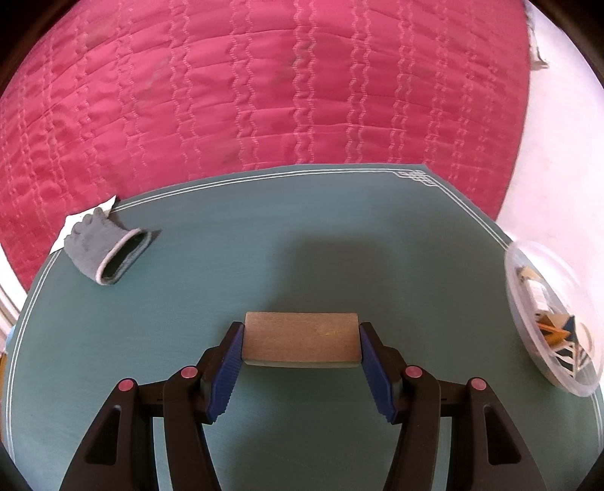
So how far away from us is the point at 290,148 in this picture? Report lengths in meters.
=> about 0.377 meters
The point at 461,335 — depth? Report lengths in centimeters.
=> about 16.1 centimeters
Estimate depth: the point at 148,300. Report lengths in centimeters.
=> about 18.2 centimeters
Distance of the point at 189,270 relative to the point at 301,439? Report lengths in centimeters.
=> about 17.9 centimeters
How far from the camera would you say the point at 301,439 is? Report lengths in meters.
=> about 0.113 meters
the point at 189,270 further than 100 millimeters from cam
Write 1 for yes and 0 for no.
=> 1
